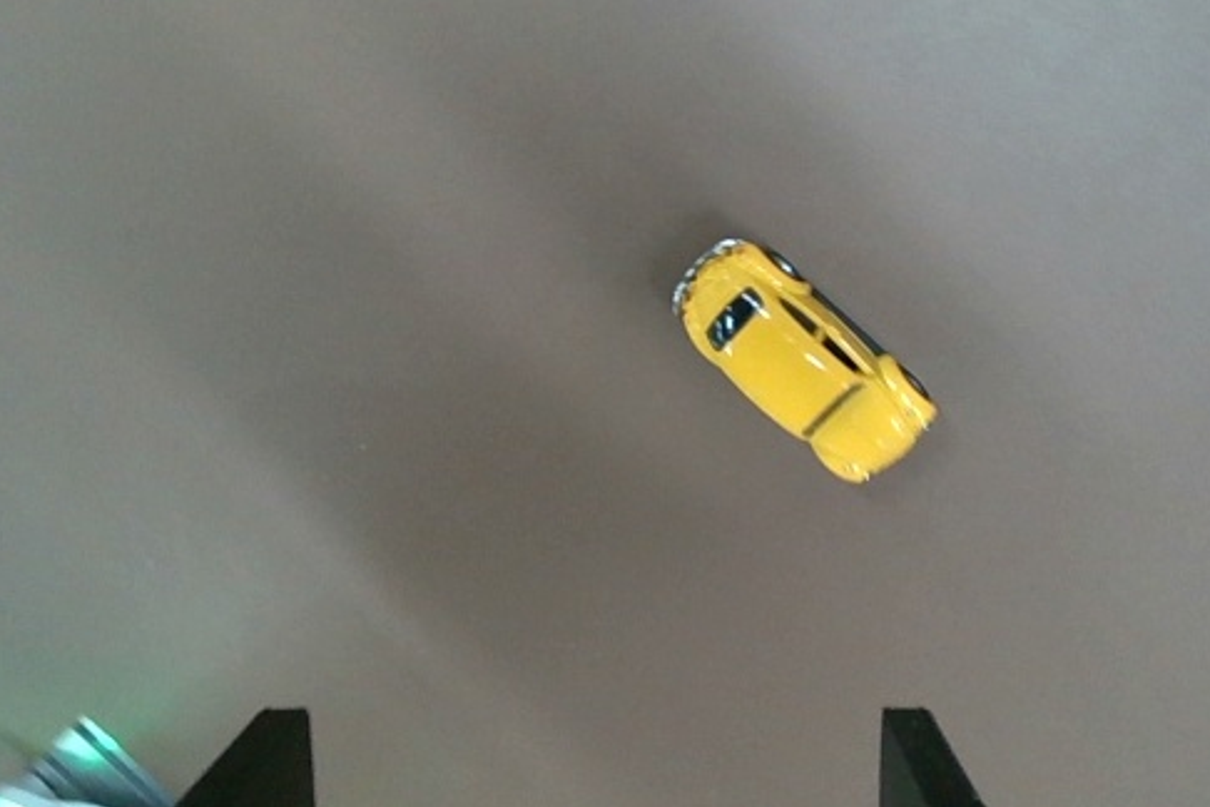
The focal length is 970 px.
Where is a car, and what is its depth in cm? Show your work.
Pixel: (810, 362)
Edges: (696, 265), (904, 454)
Apparent span = √((904 - 696)² + (454 - 265)²) = 281 px
Real span ≈ 10.7 cm
Depth = focal length × real span / apparent span = 970 × 10.7 / 281 = 36.9 cm
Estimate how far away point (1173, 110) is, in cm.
33.2
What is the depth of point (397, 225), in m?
0.40
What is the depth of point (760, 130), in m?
0.36
